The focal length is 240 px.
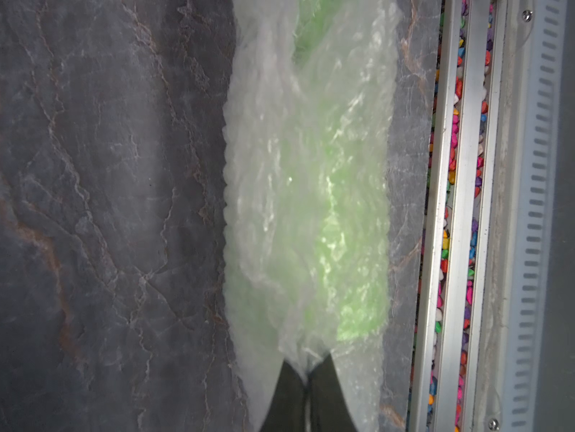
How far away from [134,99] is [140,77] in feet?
0.05

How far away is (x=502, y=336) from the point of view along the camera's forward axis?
211mm

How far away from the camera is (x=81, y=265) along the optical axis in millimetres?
157

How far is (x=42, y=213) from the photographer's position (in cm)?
15.4

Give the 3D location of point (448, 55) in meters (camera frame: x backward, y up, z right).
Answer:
(-0.200, 0.130, 0.140)

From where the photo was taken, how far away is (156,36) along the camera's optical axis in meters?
0.16

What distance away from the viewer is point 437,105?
202 mm

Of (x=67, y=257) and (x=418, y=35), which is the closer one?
(x=67, y=257)

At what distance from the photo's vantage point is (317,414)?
0.199 ft

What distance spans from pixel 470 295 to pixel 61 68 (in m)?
0.34

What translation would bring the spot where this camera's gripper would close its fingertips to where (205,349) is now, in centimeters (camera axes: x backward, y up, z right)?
(-7.5, -3.6, -6.2)

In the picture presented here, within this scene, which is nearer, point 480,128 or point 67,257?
point 67,257

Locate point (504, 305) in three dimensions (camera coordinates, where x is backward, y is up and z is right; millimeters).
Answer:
(-211, -77, 200)

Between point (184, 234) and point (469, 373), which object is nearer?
point (184, 234)

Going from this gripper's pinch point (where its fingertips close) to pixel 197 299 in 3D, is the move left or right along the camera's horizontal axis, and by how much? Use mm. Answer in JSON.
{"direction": "left", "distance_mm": 66}

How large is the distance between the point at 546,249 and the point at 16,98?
1.390 feet

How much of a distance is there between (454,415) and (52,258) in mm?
329

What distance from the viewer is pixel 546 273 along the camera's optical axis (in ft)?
0.72

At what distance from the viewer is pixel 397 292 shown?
0.19m

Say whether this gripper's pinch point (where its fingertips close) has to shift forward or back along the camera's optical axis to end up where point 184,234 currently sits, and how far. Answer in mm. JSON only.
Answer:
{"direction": "forward", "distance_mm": 71}

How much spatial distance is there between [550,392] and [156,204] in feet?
1.27

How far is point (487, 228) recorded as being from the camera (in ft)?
0.69

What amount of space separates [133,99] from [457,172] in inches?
10.02

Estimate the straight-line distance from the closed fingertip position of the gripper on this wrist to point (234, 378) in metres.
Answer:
0.11

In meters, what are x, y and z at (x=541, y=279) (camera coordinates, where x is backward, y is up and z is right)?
(-0.218, -0.057, 0.244)
